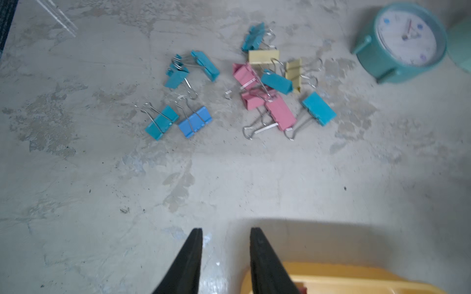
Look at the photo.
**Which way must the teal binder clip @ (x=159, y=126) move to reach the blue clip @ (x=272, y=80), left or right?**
Right

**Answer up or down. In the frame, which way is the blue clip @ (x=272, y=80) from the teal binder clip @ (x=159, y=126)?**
Up

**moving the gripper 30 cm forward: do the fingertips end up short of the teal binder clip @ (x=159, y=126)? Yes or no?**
No

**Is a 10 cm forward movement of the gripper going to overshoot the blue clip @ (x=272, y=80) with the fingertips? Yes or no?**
No

